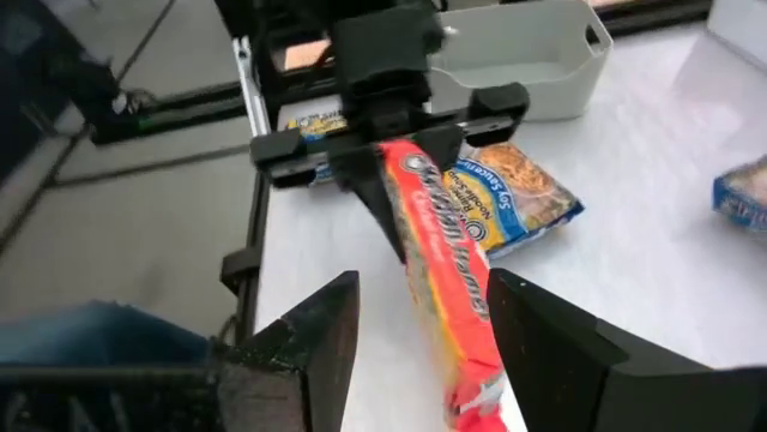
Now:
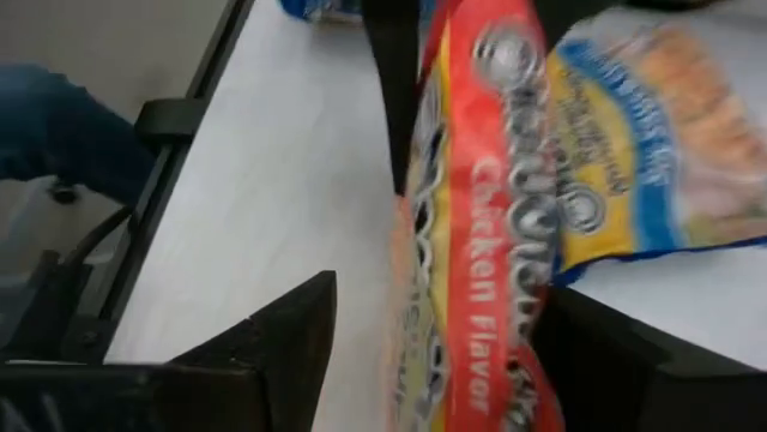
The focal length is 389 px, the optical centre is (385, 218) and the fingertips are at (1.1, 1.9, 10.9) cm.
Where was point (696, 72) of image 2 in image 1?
[505, 155]
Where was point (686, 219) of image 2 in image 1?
[522, 220]
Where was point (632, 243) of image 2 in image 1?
[501, 238]
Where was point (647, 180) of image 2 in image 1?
[500, 208]
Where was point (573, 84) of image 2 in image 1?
[453, 177]
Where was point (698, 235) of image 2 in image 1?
[530, 226]
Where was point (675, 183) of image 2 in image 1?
[513, 206]
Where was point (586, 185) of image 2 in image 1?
[473, 220]
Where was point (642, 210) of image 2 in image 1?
[502, 222]
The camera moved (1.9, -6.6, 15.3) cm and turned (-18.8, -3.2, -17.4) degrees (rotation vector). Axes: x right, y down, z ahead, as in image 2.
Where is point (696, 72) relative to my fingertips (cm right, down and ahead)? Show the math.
In image 1: (505, 155)
Lens distortion: small
With the camera's turn undone = (505, 155) rotated by (18.8, 3.2, 17.4) degrees = (578, 60)
Disparity in x = 578 − 696 = -118 px
Pixels from centre = 578 − 385 = 193 px
Depth = (focal length × move right − pixels from centre × move ahead) / disparity = (389 × 1.9 − 193 × 15.3) / (-118) = (739.1 − 2952.9) / (-118) = -2213.8 / (-118) = 18.8 cm
Right of the camera ≈ 15.3 cm
Down from the camera ≈ -7.1 cm
Offset = (right, down, depth) − fingertips = (15.3, -7.1, 18.8) − (1.1, 1.9, 10.9) = (14.2, -9.0, 7.9) cm
Would the fingertips close on that exact spot? no
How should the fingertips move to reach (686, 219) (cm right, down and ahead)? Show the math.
In image 1: (522, 220)
Lens distortion: small
With the camera's turn undone = (522, 220) rotated by (18.8, 3.2, 17.4) degrees = (565, 137)
Disparity in x = 565 − 686 = -121 px
Pixels from centre = 565 − 385 = 180 px
Depth = (focal length × move right − pixels from centre × move ahead) / disparity = (389 × 1.9 − 180 × 15.3) / (-121) = (739.1 − 2754) / (-121) = -2014.9 / (-121) = 16.7 cm
Right of the camera ≈ 13.1 cm
Down from the camera ≈ 0.0 cm
Offset = (right, down, depth) − fingertips = (13.1, 0.0, 16.7) − (1.1, 1.9, 10.9) = (12.0, -1.9, 5.8) cm
Would the fingertips close on that exact spot? no
